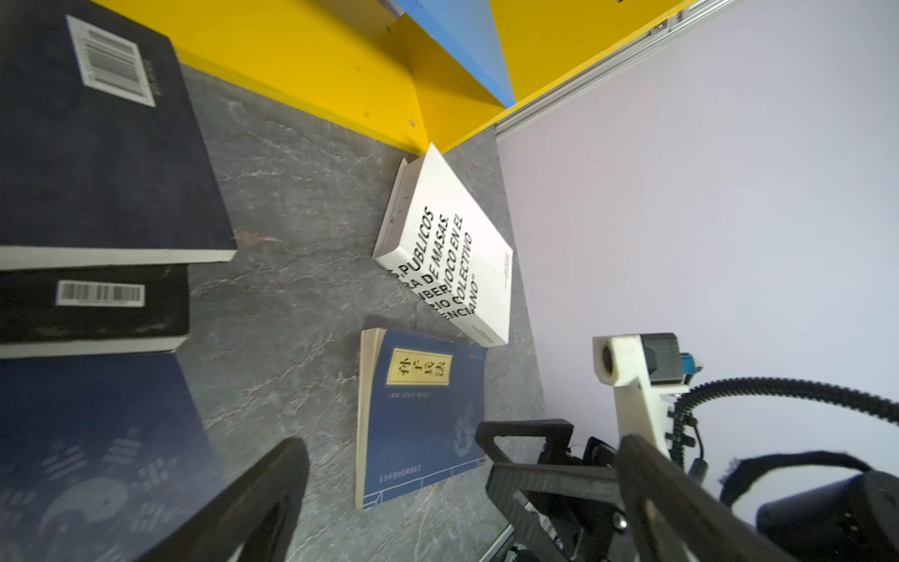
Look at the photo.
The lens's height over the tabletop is 23 cm.
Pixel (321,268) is 0 cm above the tabletop.
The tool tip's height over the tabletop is 17 cm.
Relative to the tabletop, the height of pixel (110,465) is 2 cm.
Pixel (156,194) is 4 cm above the tabletop.
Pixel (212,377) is 0 cm above the tabletop.
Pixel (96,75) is 3 cm above the tabletop.
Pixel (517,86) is 15 cm above the tabletop.
